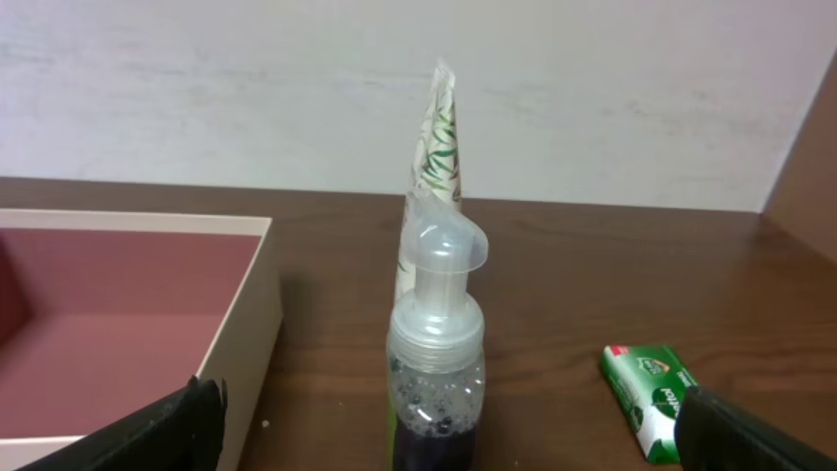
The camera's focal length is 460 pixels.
### To back off from the green packet, should the gripper slide right or left?
Left.

### How does the bottle compare with the green packet in distance from the camera? Answer farther or closer.
Closer.

### Which way must the green packet move to reach the white tube, left or right?
Left.

### Which horizontal direction does the green packet take toward the bottle in this image, right or left?
Left.

### From the bottle, which vertical direction in the image leads to the white tube? Say up or down.
Up.

### To get the white tube onto the green packet, is the required image direction down or up?
Down.

